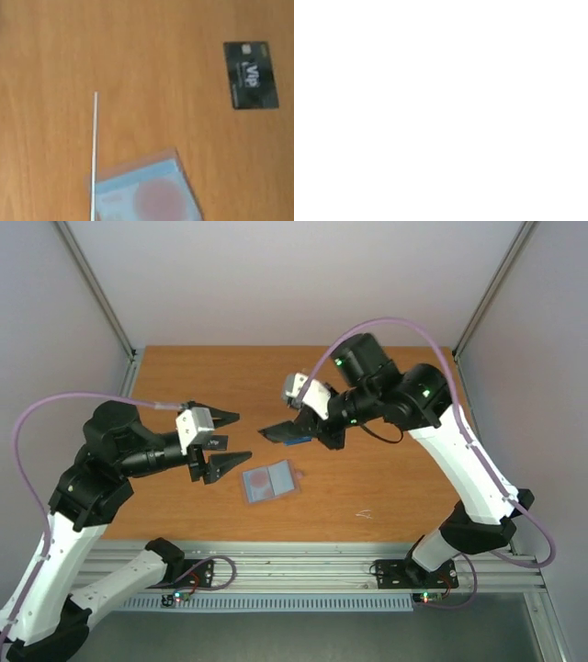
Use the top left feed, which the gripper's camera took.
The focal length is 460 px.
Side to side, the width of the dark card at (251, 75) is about 2 inches.
